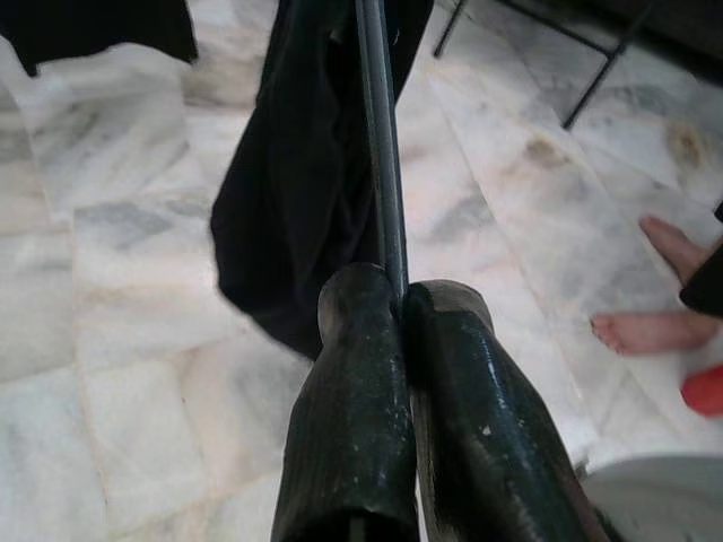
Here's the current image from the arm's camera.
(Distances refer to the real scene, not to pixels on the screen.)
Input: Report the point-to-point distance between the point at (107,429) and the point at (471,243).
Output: My estimate is 75.2 centimeters.
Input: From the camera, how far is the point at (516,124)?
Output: Roughly 116.4 centimeters from the viewpoint.
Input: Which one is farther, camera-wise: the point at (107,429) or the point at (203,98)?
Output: The point at (203,98) is farther.
